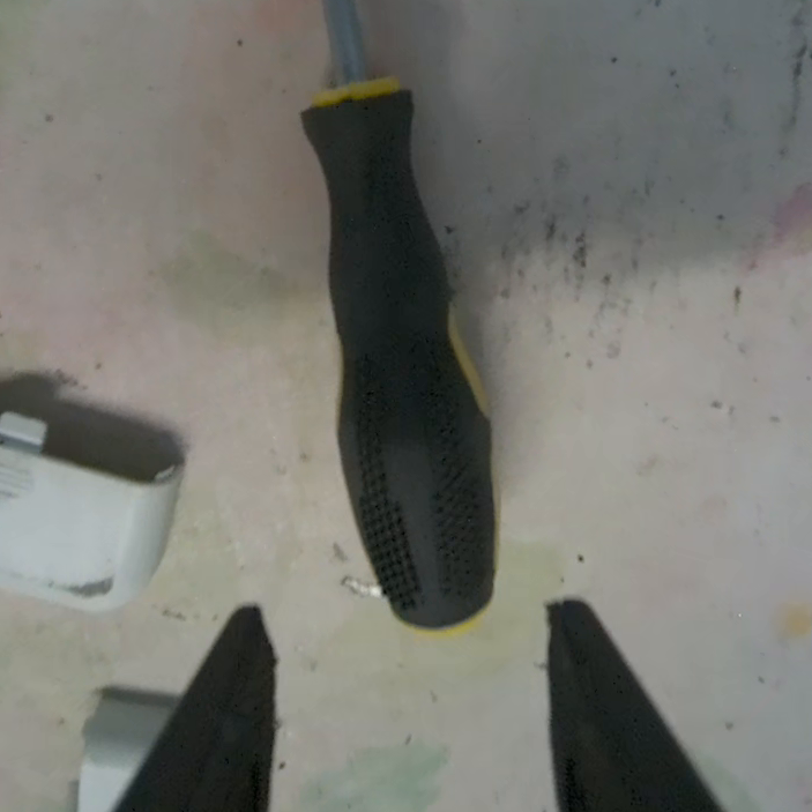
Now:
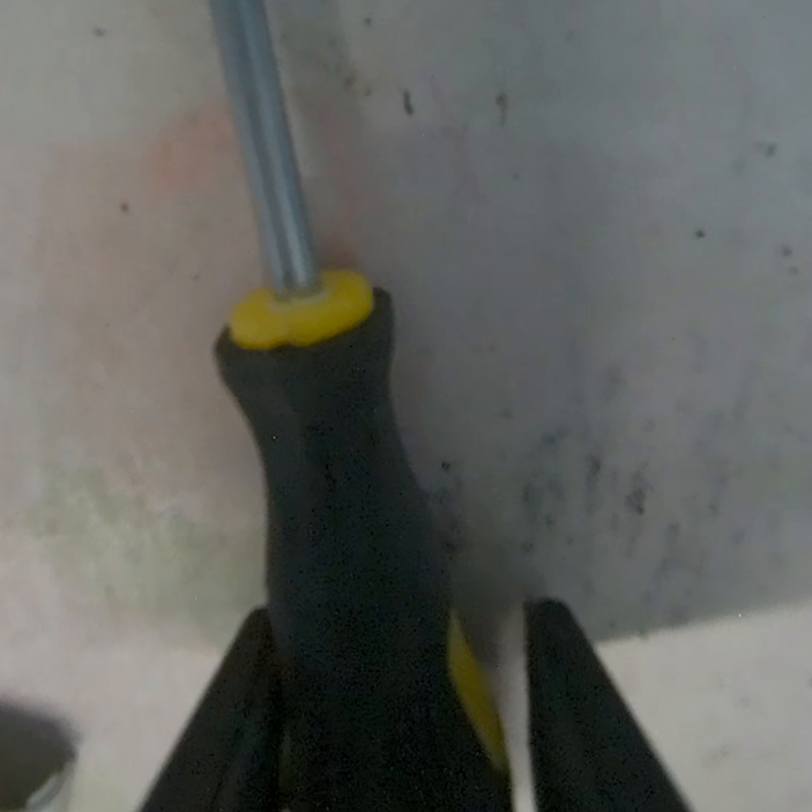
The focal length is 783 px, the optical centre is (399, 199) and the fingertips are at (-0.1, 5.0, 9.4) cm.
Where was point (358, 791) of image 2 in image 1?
[390, 410]
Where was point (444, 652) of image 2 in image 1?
[447, 324]
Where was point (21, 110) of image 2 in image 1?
out of view
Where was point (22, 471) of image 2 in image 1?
[161, 234]
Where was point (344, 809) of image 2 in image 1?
[380, 423]
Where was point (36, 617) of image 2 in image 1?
[163, 348]
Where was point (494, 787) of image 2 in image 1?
[482, 428]
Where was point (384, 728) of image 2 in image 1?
[408, 366]
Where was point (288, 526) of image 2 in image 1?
[344, 229]
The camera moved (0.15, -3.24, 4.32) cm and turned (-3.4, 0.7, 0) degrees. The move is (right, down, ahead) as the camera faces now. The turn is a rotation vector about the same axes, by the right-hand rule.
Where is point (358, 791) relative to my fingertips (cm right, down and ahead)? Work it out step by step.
Match in image 1: (390, 410)
Lens distortion: small
Corrected for the turn = (390, 410) rotated by (3.4, -0.7, 0) degrees = (381, 361)
Parallax in y = 361 - 791 = -430 px
Pixels from centre = 361 - 199 = 162 px
Depth = (focal length * move down - pixels from centre * move ahead) / parallax = (783 * (-3.24) - 162 * 4.32) / (-430) = (-2536.92 - 699.84) / (-430) = -3236.76 / (-430) = 7.5 cm
Right of the camera: about -0.4 cm
Down from the camera: about 5.3 cm
Offset = (right, down, depth) - fingertips = (-0.4, 5.3, 7.5) - (-0.1, 5.0, 9.4) = (-0.3, 0.3, -1.9) cm
Between the fingers? yes
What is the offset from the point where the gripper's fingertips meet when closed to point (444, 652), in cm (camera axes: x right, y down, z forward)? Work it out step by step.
Match in image 1: (447, 324)
Lens distortion: small
Corrected for the turn = (447, 324) rotated by (3.4, -0.7, 0) degrees = (437, 277)
Parallax in y = 277 - 652 = -375 px
Pixels from centre = 277 - 199 = 78 px
Depth = (focal length * move down - pixels from centre * move ahead) / parallax = (783 * (-3.24) - 78 * 4.32) / (-375) = (-2536.92 - 336.96) / (-375) = -2873.88 / (-375) = 7.7 cm
Right of the camera: about 0.4 cm
Down from the camera: about 4.1 cm
Offset = (right, down, depth) - fingertips = (0.4, 4.1, 7.7) - (-0.1, 5.0, 9.4) = (0.5, -0.9, -1.7) cm
Between the fingers? maybe
